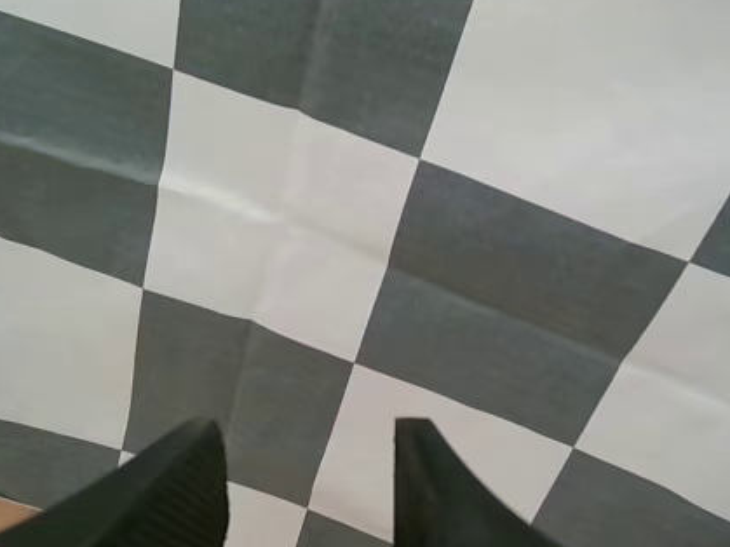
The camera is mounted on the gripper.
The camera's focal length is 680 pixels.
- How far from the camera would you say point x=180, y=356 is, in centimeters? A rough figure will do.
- 50 centimeters.
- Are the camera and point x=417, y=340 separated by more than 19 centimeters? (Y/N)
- Y.
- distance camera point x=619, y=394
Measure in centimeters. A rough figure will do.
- 42 centimeters.
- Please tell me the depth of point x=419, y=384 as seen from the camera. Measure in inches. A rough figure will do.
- 18 inches.
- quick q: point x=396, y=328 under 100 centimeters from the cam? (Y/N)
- Y.
